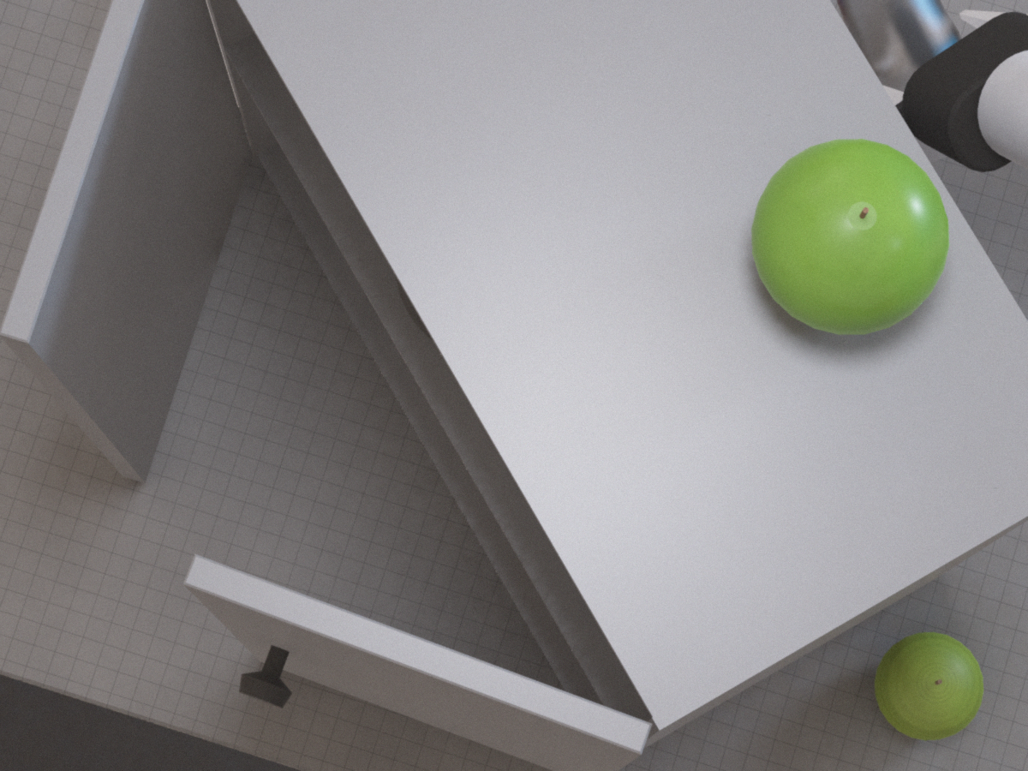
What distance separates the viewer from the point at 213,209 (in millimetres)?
1623

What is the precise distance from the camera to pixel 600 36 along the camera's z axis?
125.8 cm

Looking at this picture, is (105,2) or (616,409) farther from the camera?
(105,2)

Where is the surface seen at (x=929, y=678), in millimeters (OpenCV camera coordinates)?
(237, 167, 1604)

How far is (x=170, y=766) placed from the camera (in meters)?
2.447

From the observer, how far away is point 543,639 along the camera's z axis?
1.656 metres

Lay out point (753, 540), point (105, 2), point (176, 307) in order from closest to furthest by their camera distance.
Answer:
point (753, 540) → point (176, 307) → point (105, 2)

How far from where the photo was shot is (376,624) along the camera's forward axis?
1211 millimetres

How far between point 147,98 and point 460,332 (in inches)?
8.38

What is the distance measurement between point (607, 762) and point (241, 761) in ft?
3.727

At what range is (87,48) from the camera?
172.0 centimetres

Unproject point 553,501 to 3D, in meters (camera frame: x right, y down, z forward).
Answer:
(0.017, 0.051, 1.221)

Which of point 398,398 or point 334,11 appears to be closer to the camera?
point 334,11

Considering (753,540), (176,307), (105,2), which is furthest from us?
(105,2)

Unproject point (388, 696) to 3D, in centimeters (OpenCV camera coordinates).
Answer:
(-6.8, 16.8, 151.0)

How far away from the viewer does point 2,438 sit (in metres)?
1.678

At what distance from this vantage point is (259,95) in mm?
1480

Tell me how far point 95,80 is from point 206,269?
41.5 centimetres

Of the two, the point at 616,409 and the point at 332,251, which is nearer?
the point at 616,409

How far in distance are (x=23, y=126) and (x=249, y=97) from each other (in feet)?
0.637

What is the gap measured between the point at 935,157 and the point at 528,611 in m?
0.355

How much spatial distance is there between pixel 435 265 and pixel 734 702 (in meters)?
0.510

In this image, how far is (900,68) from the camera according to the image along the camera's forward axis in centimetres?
158.2
